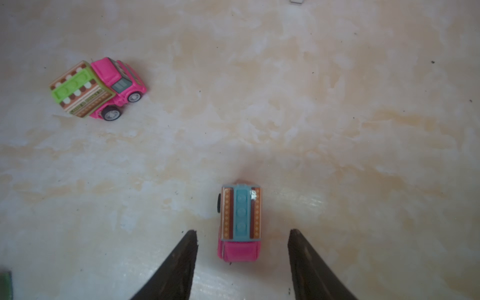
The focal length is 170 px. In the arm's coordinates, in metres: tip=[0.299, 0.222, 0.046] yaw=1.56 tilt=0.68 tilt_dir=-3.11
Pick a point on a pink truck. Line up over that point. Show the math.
Pink truck: at (95, 88)
Where the gripper would land: (240, 237)
Error right in the picture ≈ -0.101 m
Error up in the picture ≈ 0.089 m
Picture right, in the arm's axes = (cos(yaw), sin(yaw)) = (cos(1.56), sin(1.56)) = (0.011, 1.000)
Picture up, in the arm's axes = (-sin(yaw), cos(yaw)) = (-1.000, 0.011)
Move = error right * picture right + error up * picture up = -0.101 * (0.011, 1.000) + 0.089 * (-1.000, 0.011) = (-0.090, -0.100) m
Target = tip + move = (0.299, 0.222) + (-0.090, -0.100) = (0.209, 0.122) m
Length of the move = sqrt((-0.090)^2 + (-0.100)^2) = 0.135 m
Lined up already (within 0.02 m)? 0.135 >= 0.02, so no
